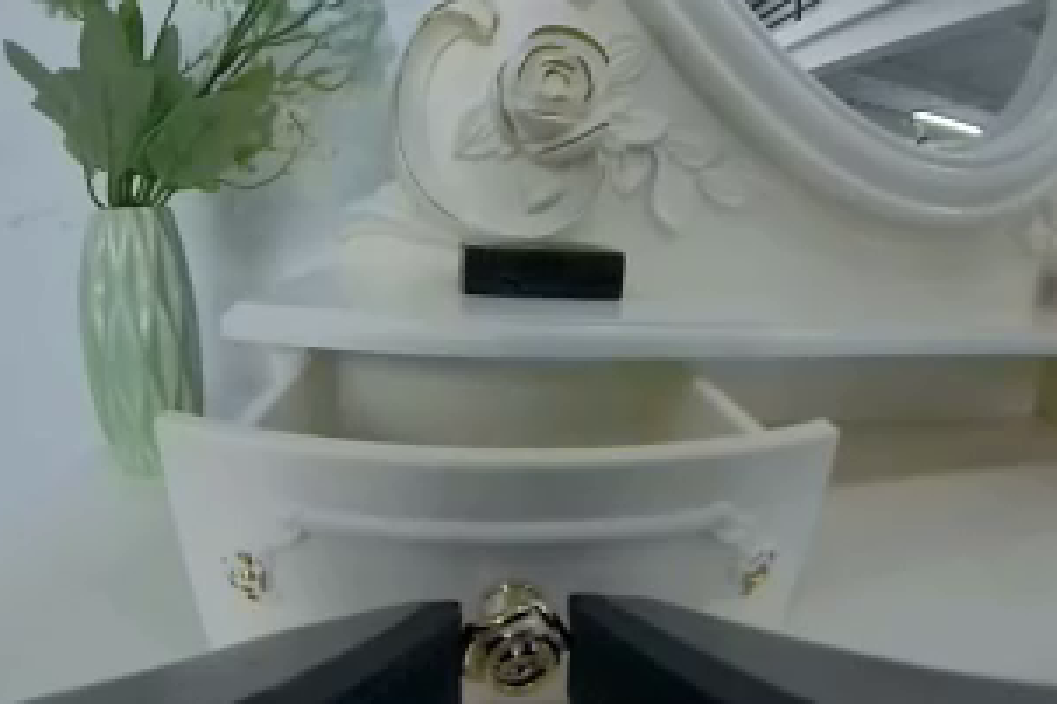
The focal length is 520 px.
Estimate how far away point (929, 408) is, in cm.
32.5
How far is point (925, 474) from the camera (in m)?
0.251
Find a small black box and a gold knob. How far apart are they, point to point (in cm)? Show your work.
Small black box: pixel (540, 267), depth ≈ 19.8 cm
Gold knob: pixel (512, 642), depth ≈ 9.9 cm
Offset in the image plane ≈ 9.0 cm
Depth offset = 19.8 - 9.9 = 9.9 cm
Total distance = √(offset in the image plane² + depth offset²) = √(9.0² + 9.9²) = 13.4 cm
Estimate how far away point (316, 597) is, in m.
0.113
